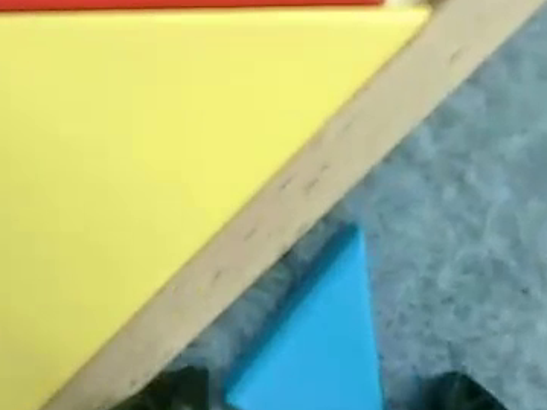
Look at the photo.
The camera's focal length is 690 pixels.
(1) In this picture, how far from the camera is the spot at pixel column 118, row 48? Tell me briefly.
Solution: I'd estimate 8.8 centimetres.
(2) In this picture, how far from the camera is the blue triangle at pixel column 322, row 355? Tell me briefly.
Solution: I'd estimate 10.3 centimetres.
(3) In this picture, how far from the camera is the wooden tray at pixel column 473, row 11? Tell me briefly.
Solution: I'd estimate 8.8 centimetres.
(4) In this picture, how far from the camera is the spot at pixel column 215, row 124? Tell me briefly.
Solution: I'd estimate 9.1 centimetres.
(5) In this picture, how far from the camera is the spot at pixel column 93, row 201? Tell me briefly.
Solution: I'd estimate 9.3 centimetres.
